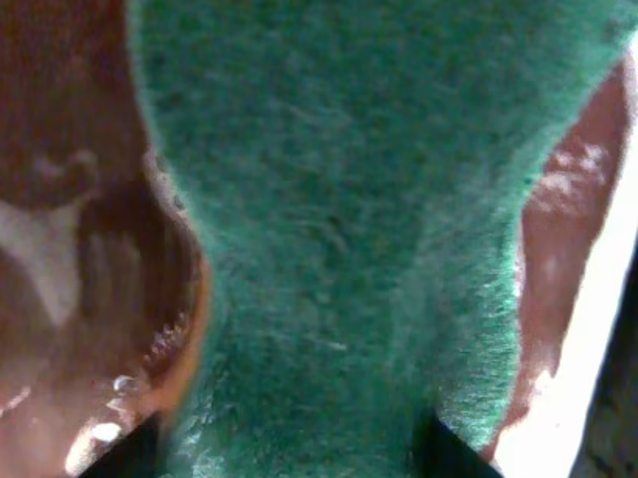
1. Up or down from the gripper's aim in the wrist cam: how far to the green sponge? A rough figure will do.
up by 6 cm
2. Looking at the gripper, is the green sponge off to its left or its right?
right
